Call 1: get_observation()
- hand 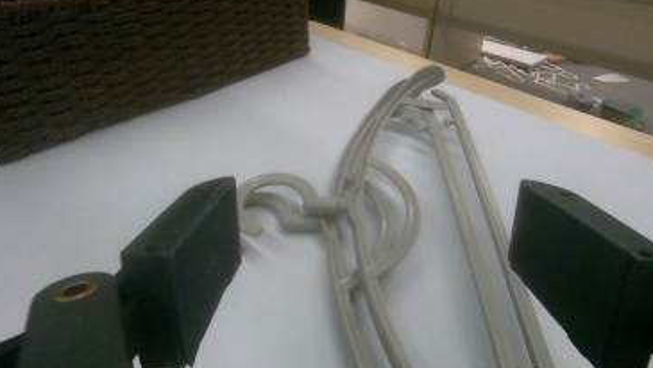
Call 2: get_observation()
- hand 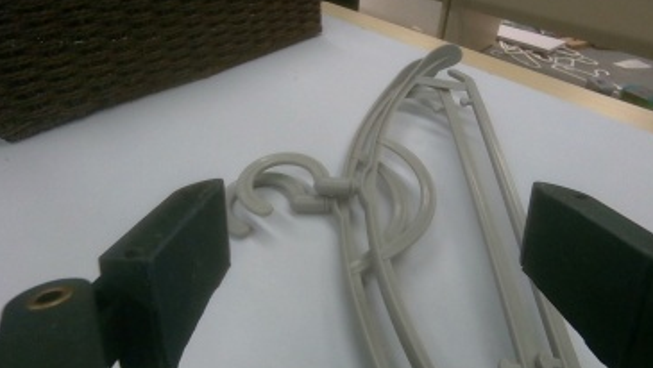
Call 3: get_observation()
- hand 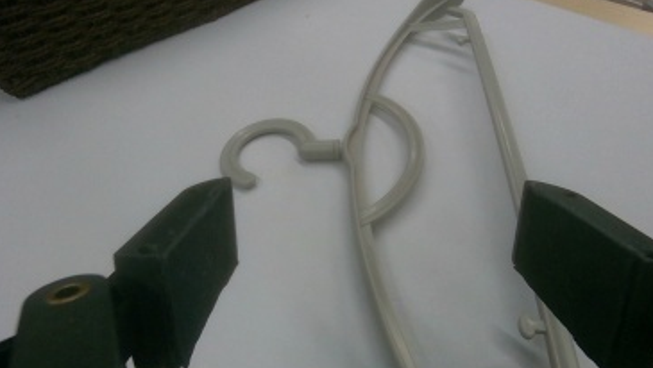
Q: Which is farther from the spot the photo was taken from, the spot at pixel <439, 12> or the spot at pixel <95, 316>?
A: The spot at pixel <439, 12>, it's more distant.
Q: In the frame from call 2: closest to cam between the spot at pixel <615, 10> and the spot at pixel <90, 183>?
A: The spot at pixel <90, 183> is nearer the lens.
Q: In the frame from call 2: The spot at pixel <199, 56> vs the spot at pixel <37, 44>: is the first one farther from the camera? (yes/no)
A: Yes
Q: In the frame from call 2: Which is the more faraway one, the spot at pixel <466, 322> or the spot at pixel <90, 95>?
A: The spot at pixel <90, 95> is the farther one.
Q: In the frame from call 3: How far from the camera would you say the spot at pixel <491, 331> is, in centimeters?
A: Roughly 18.2 cm from the viewpoint.
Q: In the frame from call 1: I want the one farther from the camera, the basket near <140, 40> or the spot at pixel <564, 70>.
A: The spot at pixel <564, 70>, it's more distant.
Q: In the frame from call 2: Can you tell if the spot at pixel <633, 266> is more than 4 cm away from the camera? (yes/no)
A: Yes
